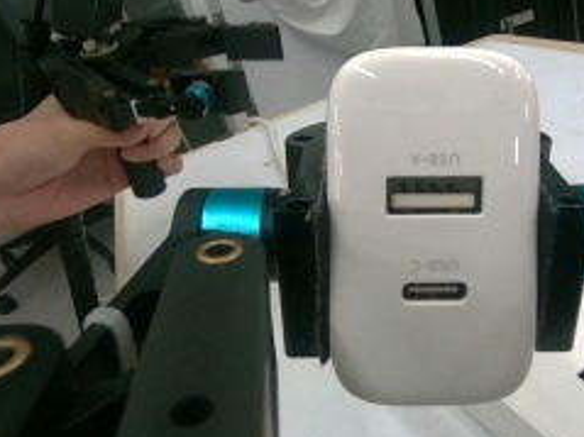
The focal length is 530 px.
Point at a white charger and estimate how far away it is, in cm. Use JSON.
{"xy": [433, 135], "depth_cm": 8.8}
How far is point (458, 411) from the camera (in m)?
0.224
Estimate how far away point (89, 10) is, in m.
0.299
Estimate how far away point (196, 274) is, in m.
0.070
